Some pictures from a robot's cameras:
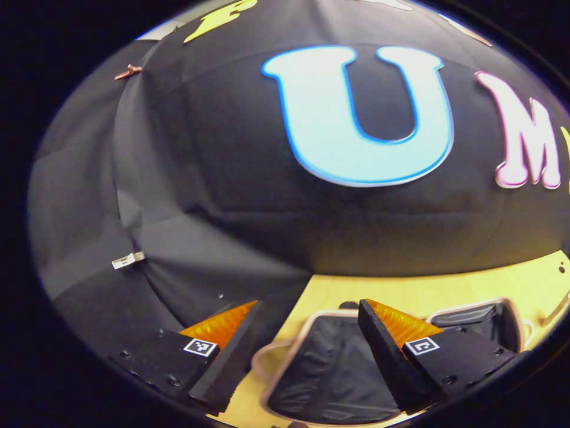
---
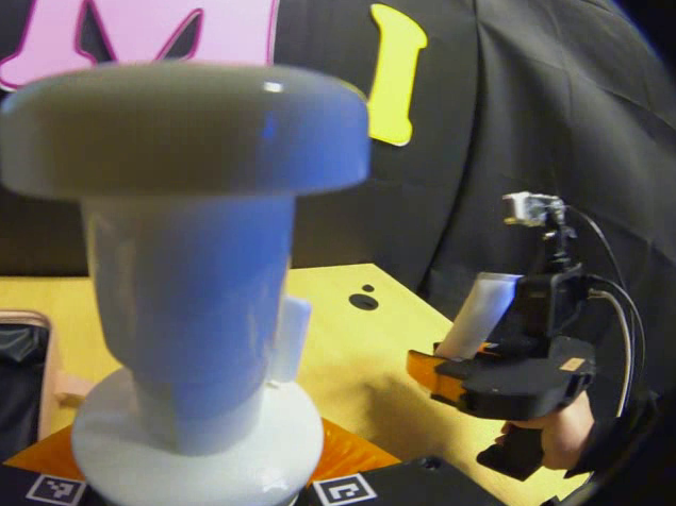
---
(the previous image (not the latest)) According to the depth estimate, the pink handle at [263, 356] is 27.6 cm from the camera.
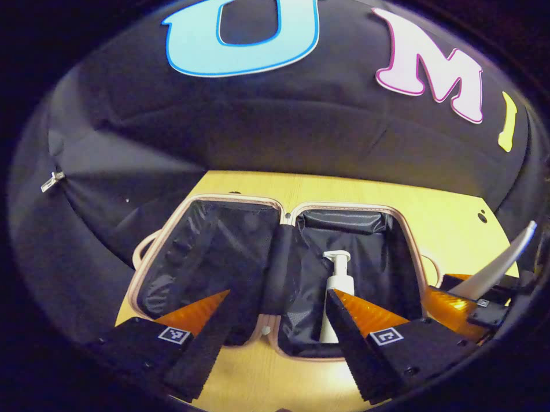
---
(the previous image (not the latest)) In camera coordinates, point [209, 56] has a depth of 32.3 cm.
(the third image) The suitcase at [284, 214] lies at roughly 33.1 cm from the camera.
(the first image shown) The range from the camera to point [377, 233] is 32.5 cm.
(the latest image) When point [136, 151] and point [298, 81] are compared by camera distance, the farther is point [136, 151].
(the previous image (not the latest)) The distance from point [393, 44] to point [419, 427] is 65.0 cm.
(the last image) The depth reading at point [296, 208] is 34.9 cm.
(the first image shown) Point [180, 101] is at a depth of 31.1 cm.
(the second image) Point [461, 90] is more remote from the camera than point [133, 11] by 44.0 cm.
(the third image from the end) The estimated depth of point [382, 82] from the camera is 18.6 cm.
